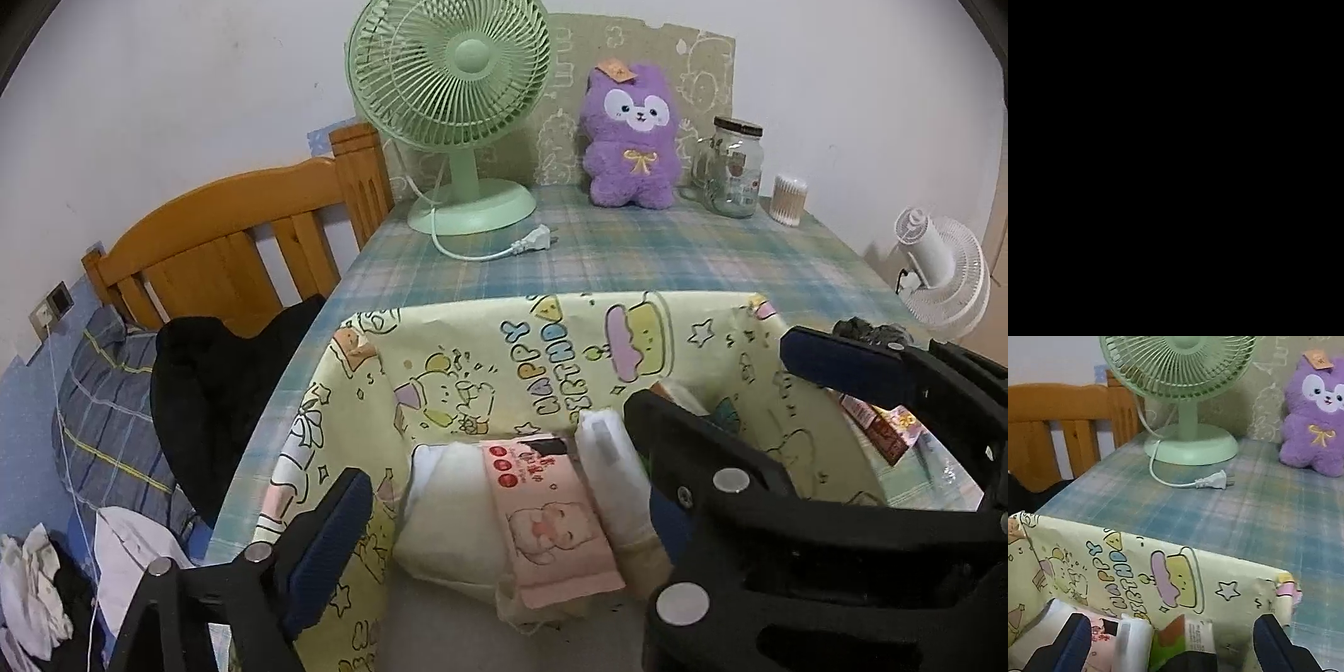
**Question:** Given 0.27 m, is the purple plush near (1322, 418) nearer the camera than that? Write 1 for yes and 0 for no.
**Answer:** 0

**Question:** Which of pixel (1275, 666) and the green fan near (1181, 357) is the camera farther from?
**Answer:** The green fan near (1181, 357).

**Question:** I need to know which of pixel (1264, 577) and the yellow cartoon-print box near (1089, 569) is farther from the camera.
**Answer:** The yellow cartoon-print box near (1089, 569), it's more distant.

**Question:** For this photo, is pixel (1176, 639) or pixel (1177, 482) closer to the camera?
**Answer:** Pixel (1176, 639) is in front.

**Question:** distance from camera to pixel (1118, 520)?
**Answer:** 0.347 m or so.

**Question:** distance camera pixel (1056, 501)
**Answer:** Approximately 0.391 m.

